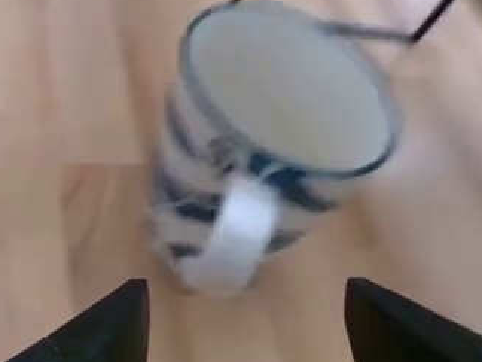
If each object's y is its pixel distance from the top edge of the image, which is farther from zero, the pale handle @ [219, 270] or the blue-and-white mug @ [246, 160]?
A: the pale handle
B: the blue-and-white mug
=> A
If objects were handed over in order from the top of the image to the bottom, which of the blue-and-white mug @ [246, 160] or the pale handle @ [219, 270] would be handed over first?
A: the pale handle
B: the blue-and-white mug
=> B
